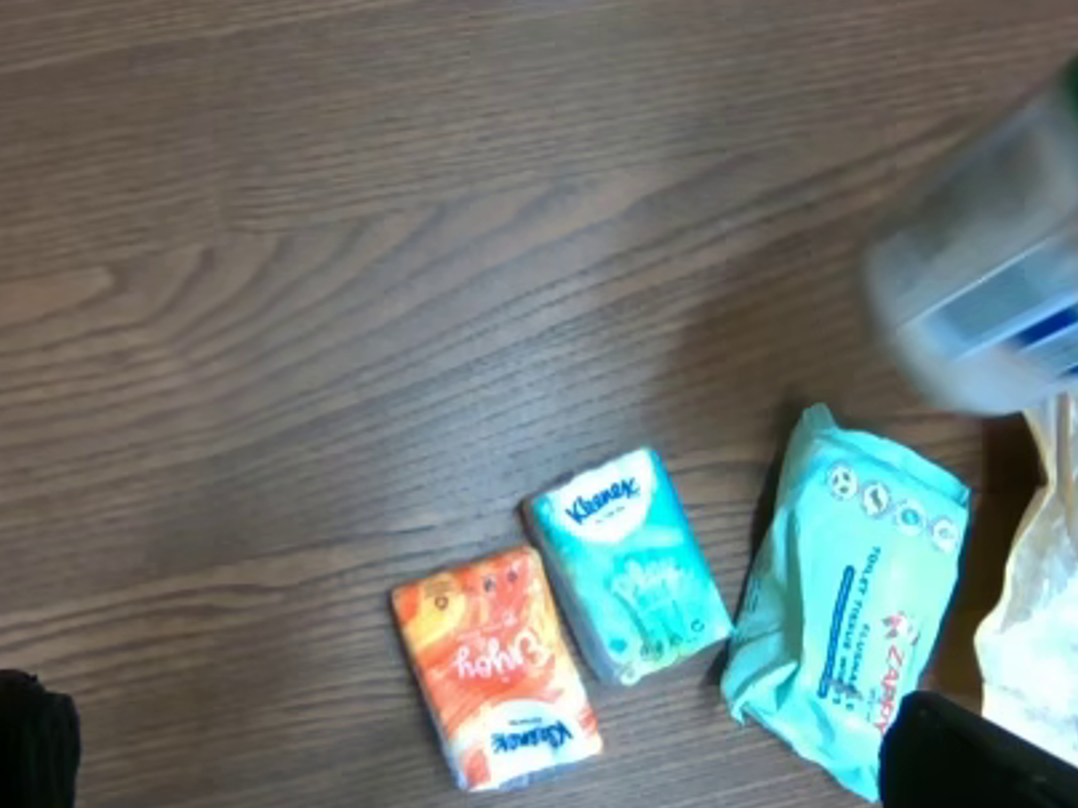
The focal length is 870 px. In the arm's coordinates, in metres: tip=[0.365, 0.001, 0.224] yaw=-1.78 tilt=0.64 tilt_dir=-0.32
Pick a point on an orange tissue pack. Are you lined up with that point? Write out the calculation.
Orange tissue pack: at (478, 617)
Spot straight below the gripper: (421, 624)
Error right in the picture ≈ 0.019 m
Error up in the picture ≈ 0.002 m
Picture right, in the arm's axes = (cos(yaw), sin(yaw)) = (cos(-1.78), sin(-1.78)) = (-0.208, -0.978)
Picture up, in the arm's axes = (-sin(yaw), cos(yaw)) = (0.978, -0.208)
Move = error right × picture right + error up × picture up = 0.019 × (-0.208, -0.978) + 0.002 × (0.978, -0.208) = (-0.002, -0.019) m
Goal = tip + move = (0.365, 0.001) + (-0.002, -0.019) = (0.363, -0.018) m
Distance to move = √((-0.002)² + (-0.019)²) = 0.019 m
Lined up (within 0.02 m)? 0.019 < 0.02, so yes
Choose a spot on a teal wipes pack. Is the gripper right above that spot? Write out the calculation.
Teal wipes pack: at (852, 577)
Spot straight below the gripper: (421, 624)
Error right in the picture ≈ 0.156 m
Error up in the picture ≈ 0.016 m
Picture right, in the arm's axes = (cos(yaw), sin(yaw)) = (cos(-1.78), sin(-1.78)) = (-0.208, -0.978)
Picture up, in the arm's axes = (-sin(yaw), cos(yaw)) = (0.978, -0.208)
Move = error right × picture right + error up × picture up = 0.156 × (-0.208, -0.978) + 0.016 × (0.978, -0.208) = (-0.017, -0.156) m
Goal = tip + move = (0.365, 0.001) + (-0.017, -0.156) = (0.348, -0.155) m
Distance to move = √((-0.017)² + (-0.156)²) = 0.157 m
Lined up (within 0.02 m)? 0.157 ≥ 0.02, so no
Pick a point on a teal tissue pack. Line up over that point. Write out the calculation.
Teal tissue pack: at (609, 524)
Spot straight below the gripper: (421, 624)
Error right in the picture ≈ 0.064 m
Error up in the picture ≈ 0.034 m
Picture right, in the arm's axes = (cos(yaw), sin(yaw)) = (cos(-1.78), sin(-1.78)) = (-0.208, -0.978)
Picture up, in the arm's axes = (-sin(yaw), cos(yaw)) = (0.978, -0.208)
Move = error right × picture right + error up × picture up = 0.064 × (-0.208, -0.978) + 0.034 × (0.978, -0.208) = (0.020, -0.070) m
Goal = tip + move = (0.365, 0.001) + (0.020, -0.070) = (0.385, -0.069) m
Distance to move = √(0.020² + (-0.070)²) = 0.073 m
Lined up before the move (within 0.02 m)? 0.073 ≥ 0.02, so no
